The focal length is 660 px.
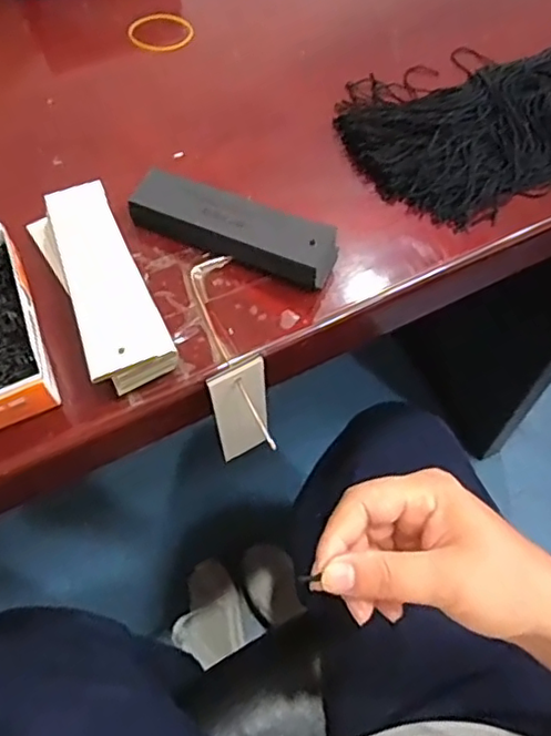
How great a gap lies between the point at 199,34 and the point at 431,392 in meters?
0.75

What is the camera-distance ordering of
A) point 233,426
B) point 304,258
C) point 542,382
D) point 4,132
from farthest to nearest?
point 233,426 → point 542,382 → point 4,132 → point 304,258

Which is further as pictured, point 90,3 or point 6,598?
point 6,598

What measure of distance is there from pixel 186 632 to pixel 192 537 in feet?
0.58

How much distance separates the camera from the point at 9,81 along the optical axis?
47.1 cm

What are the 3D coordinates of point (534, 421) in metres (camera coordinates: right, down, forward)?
(0.430, 0.085, 1.088)

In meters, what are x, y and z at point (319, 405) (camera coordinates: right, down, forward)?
(0.071, 0.052, 1.043)

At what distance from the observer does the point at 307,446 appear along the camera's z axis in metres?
1.05

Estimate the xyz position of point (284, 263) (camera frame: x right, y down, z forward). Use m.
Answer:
(0.006, -0.062, 0.378)

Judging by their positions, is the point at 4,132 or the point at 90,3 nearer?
the point at 4,132

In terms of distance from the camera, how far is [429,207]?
1.350 feet

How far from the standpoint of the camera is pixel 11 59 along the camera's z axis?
1.581 ft

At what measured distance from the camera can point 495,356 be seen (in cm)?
96.0

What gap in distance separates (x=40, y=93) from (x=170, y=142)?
108 mm

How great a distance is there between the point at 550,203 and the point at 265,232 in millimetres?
194

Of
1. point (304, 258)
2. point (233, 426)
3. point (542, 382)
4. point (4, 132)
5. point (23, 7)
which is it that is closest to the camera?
point (304, 258)

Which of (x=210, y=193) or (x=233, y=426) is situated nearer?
(x=210, y=193)

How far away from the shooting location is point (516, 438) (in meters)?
1.08

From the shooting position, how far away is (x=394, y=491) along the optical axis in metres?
0.33

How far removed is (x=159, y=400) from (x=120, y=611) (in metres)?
0.76

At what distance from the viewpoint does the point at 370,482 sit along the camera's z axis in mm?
335

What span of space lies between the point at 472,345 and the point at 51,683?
692 millimetres

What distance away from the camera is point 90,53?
48.7 centimetres
